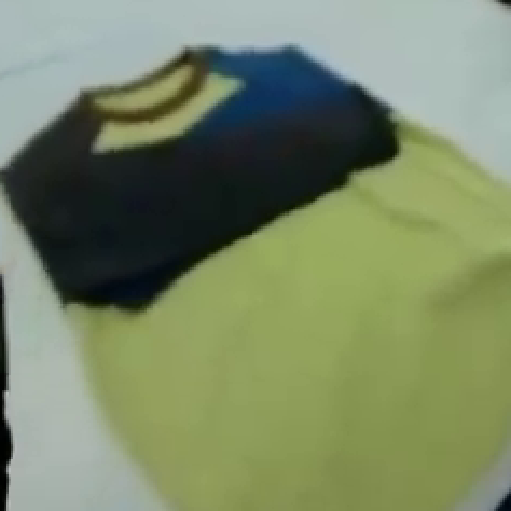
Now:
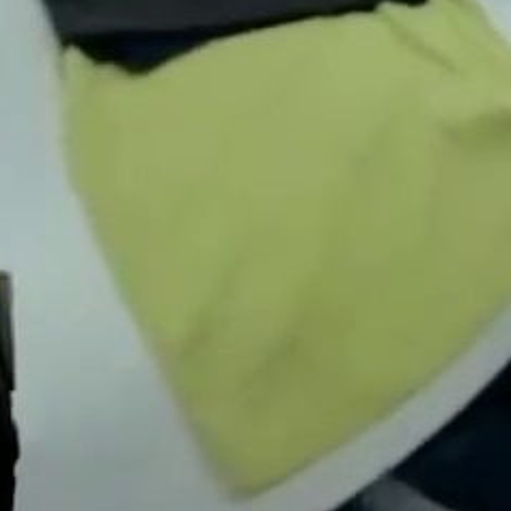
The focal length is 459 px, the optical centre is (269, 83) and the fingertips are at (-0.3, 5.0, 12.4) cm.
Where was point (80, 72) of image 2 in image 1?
[85, 323]
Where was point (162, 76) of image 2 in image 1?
[158, 310]
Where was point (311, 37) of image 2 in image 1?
[289, 233]
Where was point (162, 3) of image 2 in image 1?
[144, 235]
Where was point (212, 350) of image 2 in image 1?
out of view
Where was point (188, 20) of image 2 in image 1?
[172, 251]
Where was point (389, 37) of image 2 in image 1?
[364, 211]
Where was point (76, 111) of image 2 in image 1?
[90, 365]
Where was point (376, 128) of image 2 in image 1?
[363, 316]
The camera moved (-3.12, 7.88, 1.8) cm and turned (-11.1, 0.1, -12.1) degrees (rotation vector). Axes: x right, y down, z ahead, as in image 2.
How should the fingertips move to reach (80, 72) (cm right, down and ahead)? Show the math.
Match in image 1: (85, 323)
Lens distortion: too large to triangulate
Depth by eye ~ 24.3 cm
Right of the camera ~ -10.6 cm
Down from the camera ~ -0.6 cm
Offset = (right, down, depth) - fingertips = (-10.6, -0.6, 24.3) - (-0.3, 5.0, 12.4) = (-10.3, -5.6, 11.9) cm
Between the fingers? no
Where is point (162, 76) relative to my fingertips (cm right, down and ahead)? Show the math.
Match in image 1: (158, 310)
Lens distortion: too large to triangulate
Depth by eye ~ 26.0 cm
Right of the camera = (x - centre x) * depth / focal length = (162 - 269) * 26.0 / 459 = -6.1 cm
Down from the camera = (y - centre y) * depth / focal length = (76 - 83) * 26.0 / 459 = -0.4 cm
Offset = (right, down, depth) - fingertips = (-6.1, -0.4, 26.0) - (-0.3, 5.0, 12.4) = (-5.8, -5.4, 13.6) cm
Between the fingers? no
